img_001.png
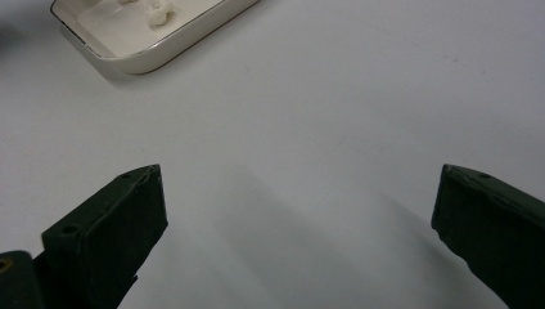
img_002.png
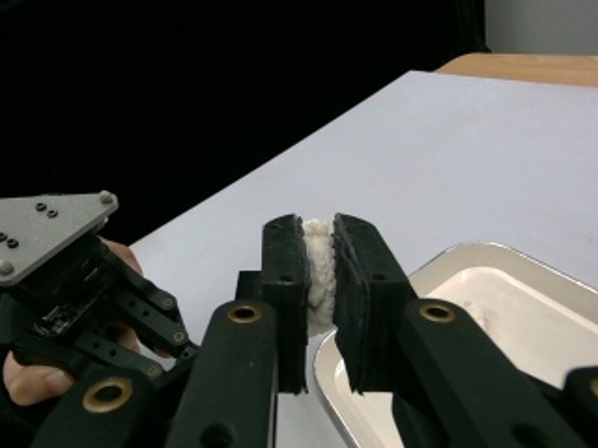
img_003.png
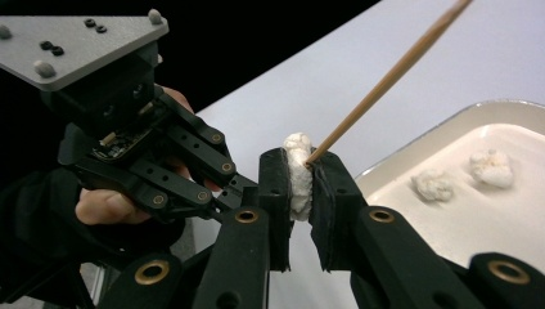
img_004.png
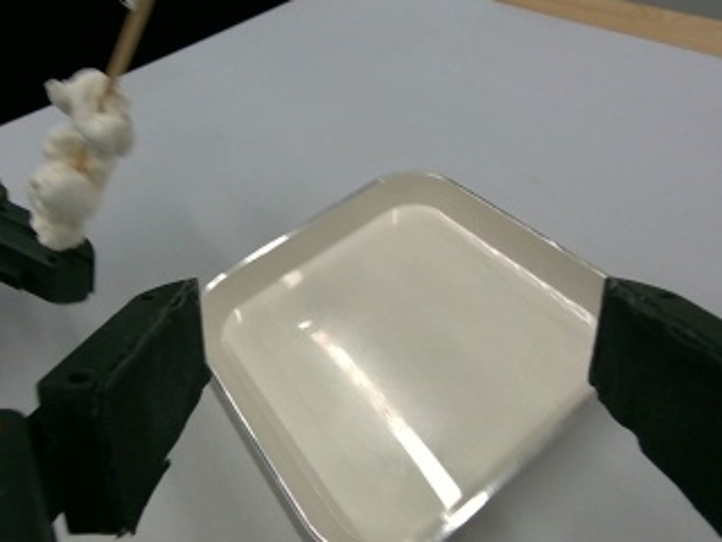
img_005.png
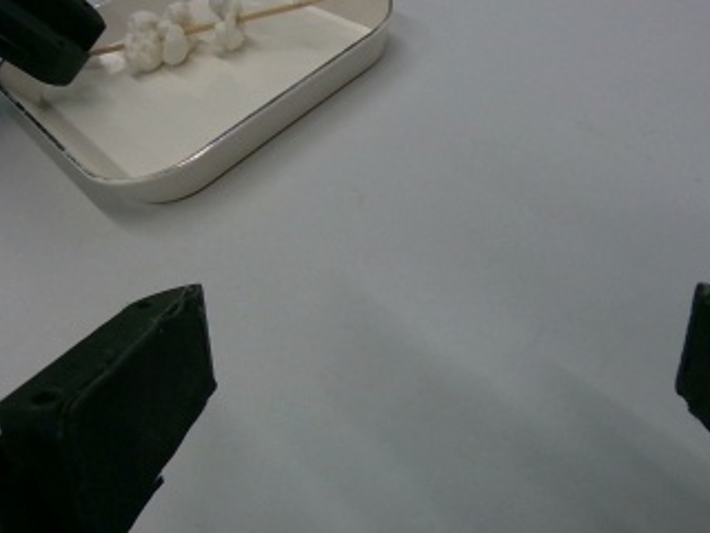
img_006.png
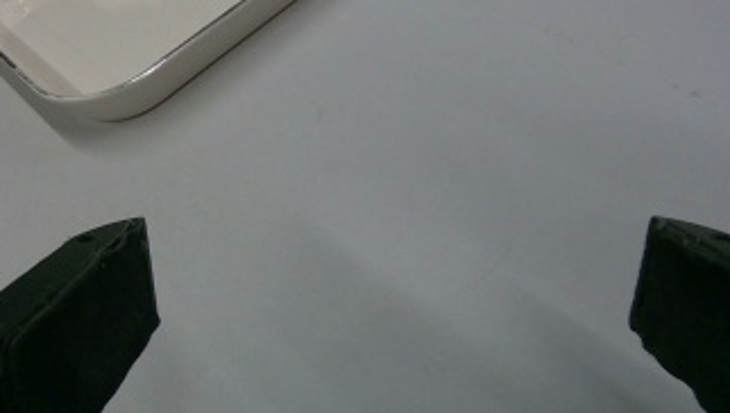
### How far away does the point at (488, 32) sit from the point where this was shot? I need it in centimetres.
17.8

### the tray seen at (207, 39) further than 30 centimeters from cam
No

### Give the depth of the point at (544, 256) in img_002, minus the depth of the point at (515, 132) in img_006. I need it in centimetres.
11.8

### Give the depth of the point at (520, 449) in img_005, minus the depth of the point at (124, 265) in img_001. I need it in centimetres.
4.6

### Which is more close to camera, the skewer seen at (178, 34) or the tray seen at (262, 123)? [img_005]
tray

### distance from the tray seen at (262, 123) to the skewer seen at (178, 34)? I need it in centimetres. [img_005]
9.6

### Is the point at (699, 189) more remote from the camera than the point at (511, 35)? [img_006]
No

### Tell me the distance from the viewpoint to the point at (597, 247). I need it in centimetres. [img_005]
14.1

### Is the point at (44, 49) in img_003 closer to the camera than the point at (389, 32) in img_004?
Yes

